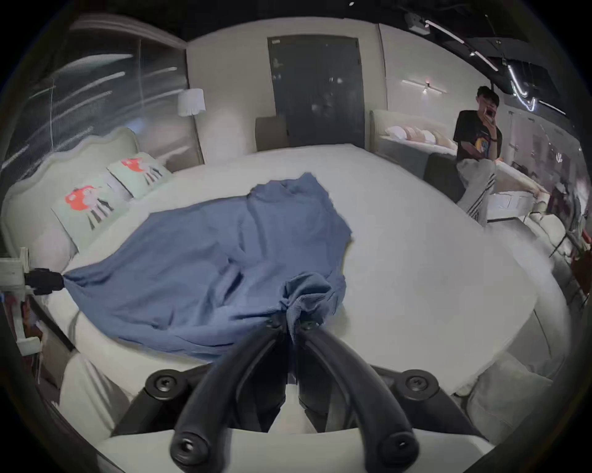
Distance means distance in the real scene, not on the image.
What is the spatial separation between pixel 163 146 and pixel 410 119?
3704 millimetres

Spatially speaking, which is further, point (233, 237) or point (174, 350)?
point (233, 237)

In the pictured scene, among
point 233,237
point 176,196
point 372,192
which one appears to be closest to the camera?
point 233,237

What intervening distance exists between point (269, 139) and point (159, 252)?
1884 millimetres

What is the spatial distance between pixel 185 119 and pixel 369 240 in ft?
9.956

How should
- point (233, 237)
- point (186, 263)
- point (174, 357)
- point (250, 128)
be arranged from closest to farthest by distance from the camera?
point (174, 357) → point (186, 263) → point (233, 237) → point (250, 128)

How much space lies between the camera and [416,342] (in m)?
0.143

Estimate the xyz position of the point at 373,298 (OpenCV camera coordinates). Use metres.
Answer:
(0.099, 0.078, 0.201)

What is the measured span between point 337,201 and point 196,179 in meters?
0.807

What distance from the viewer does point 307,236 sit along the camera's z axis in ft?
0.990

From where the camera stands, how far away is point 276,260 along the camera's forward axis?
0.247 meters

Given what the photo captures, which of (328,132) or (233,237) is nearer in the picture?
(233,237)

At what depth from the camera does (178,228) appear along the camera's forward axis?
379 millimetres

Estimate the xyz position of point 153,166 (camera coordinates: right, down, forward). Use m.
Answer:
(-1.060, -0.529, 0.948)

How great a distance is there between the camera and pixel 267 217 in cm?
35.8

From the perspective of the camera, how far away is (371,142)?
2543 mm

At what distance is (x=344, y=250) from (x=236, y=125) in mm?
2909

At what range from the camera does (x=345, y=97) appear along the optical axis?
2.140 meters

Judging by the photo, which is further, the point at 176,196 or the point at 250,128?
the point at 250,128

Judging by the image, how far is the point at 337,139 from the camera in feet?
8.490

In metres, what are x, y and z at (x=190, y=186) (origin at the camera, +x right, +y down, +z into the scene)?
(-0.521, -0.252, 0.741)

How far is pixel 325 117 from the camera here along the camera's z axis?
2.354 meters

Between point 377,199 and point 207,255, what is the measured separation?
0.417 m
